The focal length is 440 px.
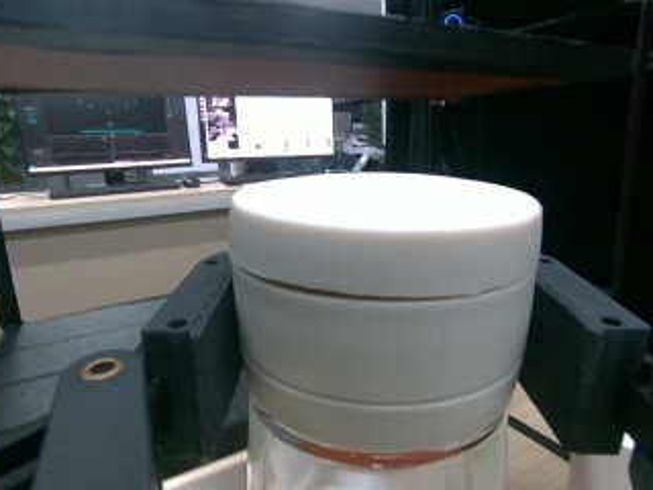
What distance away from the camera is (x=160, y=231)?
129.6 centimetres

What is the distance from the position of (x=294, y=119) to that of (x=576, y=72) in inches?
71.38

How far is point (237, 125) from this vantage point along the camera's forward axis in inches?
73.10

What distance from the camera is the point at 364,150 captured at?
1.952 meters

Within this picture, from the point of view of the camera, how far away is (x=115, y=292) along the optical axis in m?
1.261

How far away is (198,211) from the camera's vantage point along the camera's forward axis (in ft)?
4.375

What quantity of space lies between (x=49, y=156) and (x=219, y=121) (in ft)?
2.031

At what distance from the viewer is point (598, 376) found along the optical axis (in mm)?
70

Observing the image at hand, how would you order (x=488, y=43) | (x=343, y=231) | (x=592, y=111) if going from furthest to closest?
1. (x=592, y=111)
2. (x=488, y=43)
3. (x=343, y=231)

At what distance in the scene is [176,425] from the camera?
75 mm

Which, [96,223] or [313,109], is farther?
[313,109]

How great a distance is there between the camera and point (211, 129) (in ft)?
5.958

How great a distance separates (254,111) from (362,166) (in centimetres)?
51.2

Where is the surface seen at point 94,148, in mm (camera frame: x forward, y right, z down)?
(1617, -835, -351)

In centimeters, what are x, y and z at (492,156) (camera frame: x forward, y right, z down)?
(126.8, 48.1, -25.7)

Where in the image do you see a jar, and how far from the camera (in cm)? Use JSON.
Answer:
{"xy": [382, 307], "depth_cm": 6.3}

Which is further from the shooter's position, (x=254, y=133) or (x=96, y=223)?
(x=254, y=133)

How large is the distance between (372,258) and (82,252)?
1.321 m
